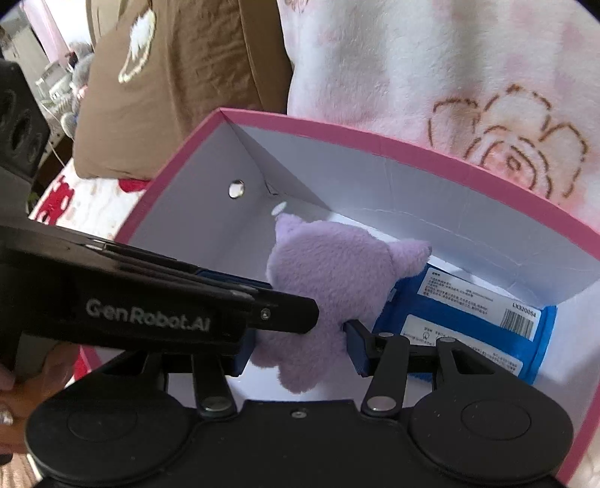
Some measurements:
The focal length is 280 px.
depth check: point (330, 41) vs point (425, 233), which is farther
point (425, 233)
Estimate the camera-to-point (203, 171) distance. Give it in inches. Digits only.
8.0
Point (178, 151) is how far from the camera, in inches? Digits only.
7.0
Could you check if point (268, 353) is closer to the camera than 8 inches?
yes
